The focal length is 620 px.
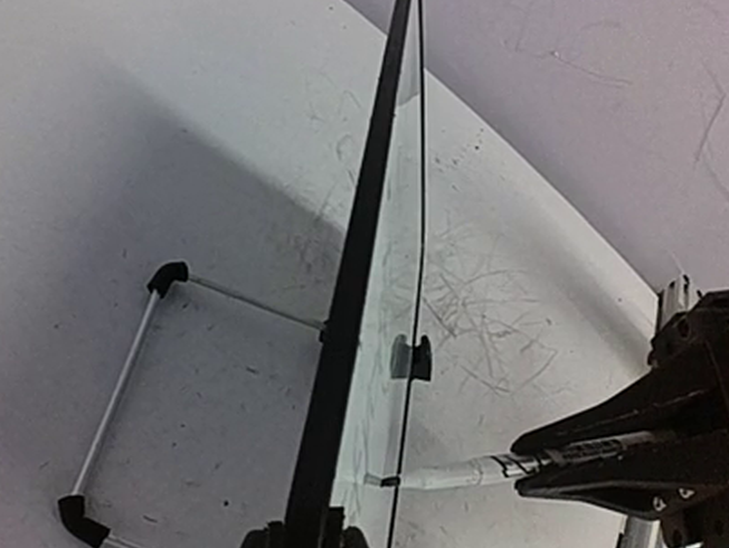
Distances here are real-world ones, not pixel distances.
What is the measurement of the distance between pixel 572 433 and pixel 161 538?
0.583 feet

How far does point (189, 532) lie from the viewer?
0.255m

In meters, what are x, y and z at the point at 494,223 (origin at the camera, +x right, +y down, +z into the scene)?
(0.122, -0.046, 0.567)

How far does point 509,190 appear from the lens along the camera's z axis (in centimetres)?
62.5

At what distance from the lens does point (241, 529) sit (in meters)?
0.270

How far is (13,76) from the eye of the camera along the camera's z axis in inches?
13.68

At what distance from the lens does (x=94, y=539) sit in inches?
8.96

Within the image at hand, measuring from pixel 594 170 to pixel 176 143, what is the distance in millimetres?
504

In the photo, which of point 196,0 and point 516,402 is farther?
point 196,0

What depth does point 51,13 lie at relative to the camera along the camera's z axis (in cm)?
40.5

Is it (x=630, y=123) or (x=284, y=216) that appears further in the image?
(x=630, y=123)

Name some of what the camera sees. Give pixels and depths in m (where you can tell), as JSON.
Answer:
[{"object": "marker", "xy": [454, 476]}, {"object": "whiteboard", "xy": [357, 302], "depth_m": 0.108}]

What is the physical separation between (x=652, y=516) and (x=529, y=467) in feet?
0.230

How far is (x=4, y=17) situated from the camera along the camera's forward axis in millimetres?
374

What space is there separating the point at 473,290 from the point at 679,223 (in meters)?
0.356

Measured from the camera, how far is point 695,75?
596 millimetres

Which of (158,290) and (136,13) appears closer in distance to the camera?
(158,290)

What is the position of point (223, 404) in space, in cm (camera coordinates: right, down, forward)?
(-7.1, 6.7, 30.5)
